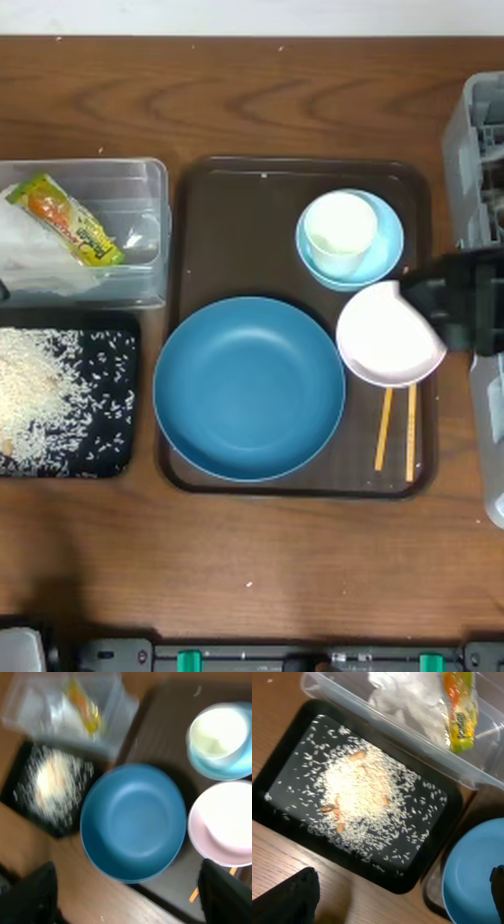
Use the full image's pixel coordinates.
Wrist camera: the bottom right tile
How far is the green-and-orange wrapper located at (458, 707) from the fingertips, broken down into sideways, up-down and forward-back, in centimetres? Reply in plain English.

The fingertips will meet the green-and-orange wrapper located at (458, 707) after a gripper-frame move of 8 cm right, 5 cm up and 28 cm forward.

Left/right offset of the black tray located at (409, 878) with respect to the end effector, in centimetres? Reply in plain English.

Seen from the wrist camera, the black tray located at (409, 878) is offset from the fingertips by 1 cm right.

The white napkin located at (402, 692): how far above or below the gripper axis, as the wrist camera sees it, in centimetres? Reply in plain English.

Aligning the fingers with the white napkin located at (402, 692), as seen in the wrist camera, takes a vertical move of 7 cm up.

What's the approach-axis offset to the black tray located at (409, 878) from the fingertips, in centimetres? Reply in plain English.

In the pointing direction, the distance still to close between the jaws and the black tray located at (409, 878) is 21 cm.

